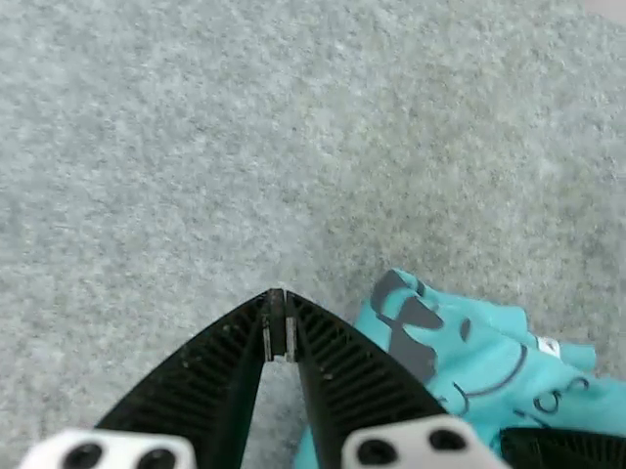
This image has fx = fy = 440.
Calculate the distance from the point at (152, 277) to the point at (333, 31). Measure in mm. 143 millimetres
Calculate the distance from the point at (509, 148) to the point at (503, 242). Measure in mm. 51 millimetres
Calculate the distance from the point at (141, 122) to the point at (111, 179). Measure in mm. 28 millimetres
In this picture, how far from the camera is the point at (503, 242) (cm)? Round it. 23 centimetres
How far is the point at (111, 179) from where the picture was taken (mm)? 186 millimetres
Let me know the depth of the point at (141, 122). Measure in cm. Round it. 19 centimetres
